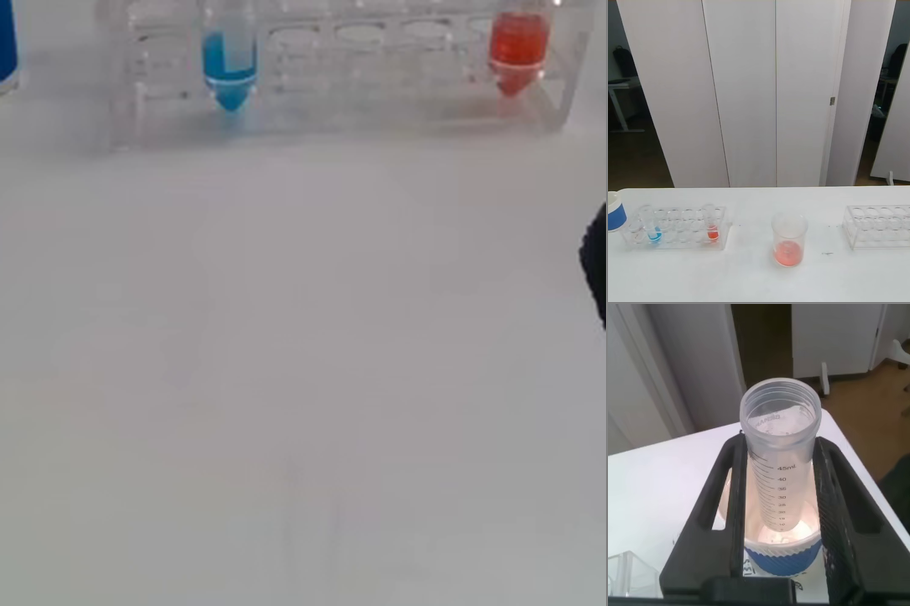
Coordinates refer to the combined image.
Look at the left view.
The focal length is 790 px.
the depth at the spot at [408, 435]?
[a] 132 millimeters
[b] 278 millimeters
[b] 278 millimeters
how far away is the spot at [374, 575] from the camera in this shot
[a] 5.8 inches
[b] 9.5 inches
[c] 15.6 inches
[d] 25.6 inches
[b] 9.5 inches
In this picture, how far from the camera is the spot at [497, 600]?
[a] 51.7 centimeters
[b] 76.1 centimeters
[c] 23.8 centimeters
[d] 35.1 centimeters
[c] 23.8 centimeters
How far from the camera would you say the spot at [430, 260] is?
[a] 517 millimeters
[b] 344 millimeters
[b] 344 millimeters
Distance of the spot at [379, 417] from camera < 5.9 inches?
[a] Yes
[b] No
[b] No
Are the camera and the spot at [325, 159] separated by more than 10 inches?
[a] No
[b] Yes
[b] Yes
